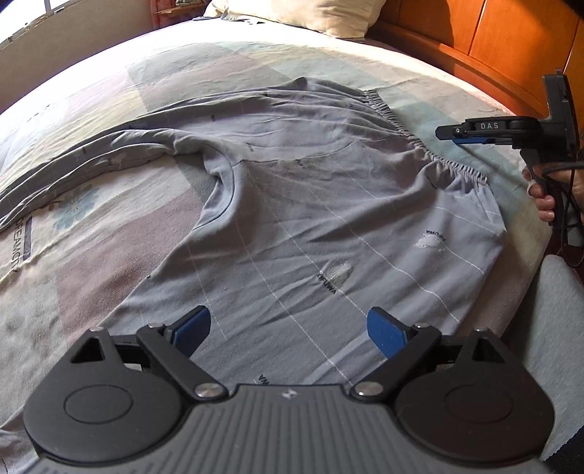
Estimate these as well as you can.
1. What distance is there between the surface at [215, 348] and the elastic waistband near [382, 109]? Use cm. Number only.
34.9
2. need distance the surface at [253, 103] to the surface at [473, 184]
Use cm. Number only.
29.2
3. Could you estimate how far the surface at [285, 92] is from the camera? Use cm. Number only.
34.6
4. Of the surface at [473, 184] and the elastic waistband near [382, 109], which lies nearer to the camera?
surface at [473, 184]
